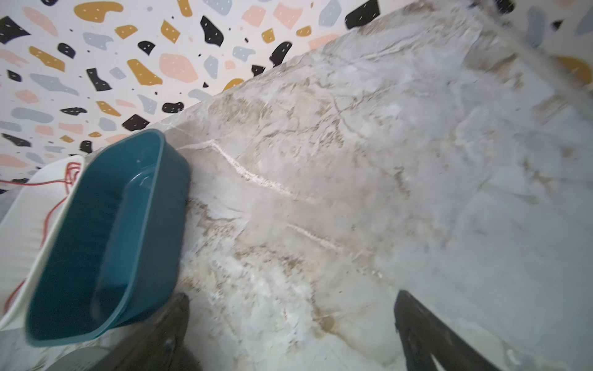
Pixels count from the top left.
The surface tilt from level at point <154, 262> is 87 degrees.
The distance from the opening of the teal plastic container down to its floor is 6.2 cm.
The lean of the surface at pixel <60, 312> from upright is 3 degrees.
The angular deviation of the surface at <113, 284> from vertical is 85 degrees.
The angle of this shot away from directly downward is 31 degrees.
